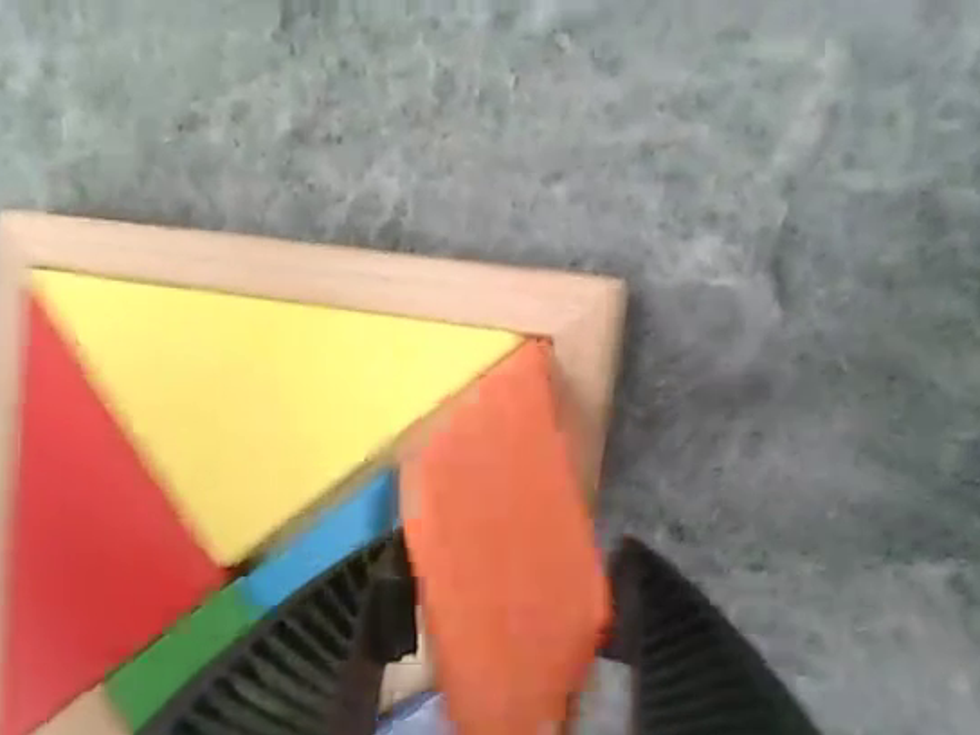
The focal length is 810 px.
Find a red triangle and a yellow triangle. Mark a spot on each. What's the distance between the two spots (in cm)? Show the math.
Red triangle: pixel (105, 562), depth ≈ 15.9 cm
Yellow triangle: pixel (253, 400), depth ≈ 14.7 cm
Offset in the image plane ≈ 4.5 cm
Depth offset = 15.9 - 14.7 = 1.2 cm
Straight-line distance = sqrt(offset in the image plane^2 + depth offset^2) = sqrt(4.5^2 + 1.2^2) = 4.7 cm
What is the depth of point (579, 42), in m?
0.133
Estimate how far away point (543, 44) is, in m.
0.135
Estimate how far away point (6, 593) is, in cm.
16.7
